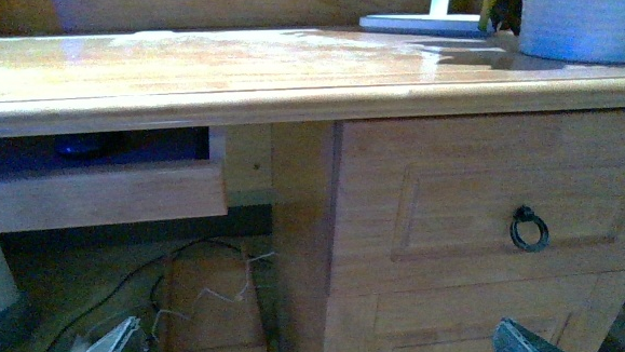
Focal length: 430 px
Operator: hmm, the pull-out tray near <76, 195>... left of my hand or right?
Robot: left
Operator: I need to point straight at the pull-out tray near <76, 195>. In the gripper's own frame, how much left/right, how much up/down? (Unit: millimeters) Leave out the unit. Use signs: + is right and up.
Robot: (-174, -74)
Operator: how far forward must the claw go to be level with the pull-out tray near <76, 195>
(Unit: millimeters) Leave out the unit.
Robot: 241
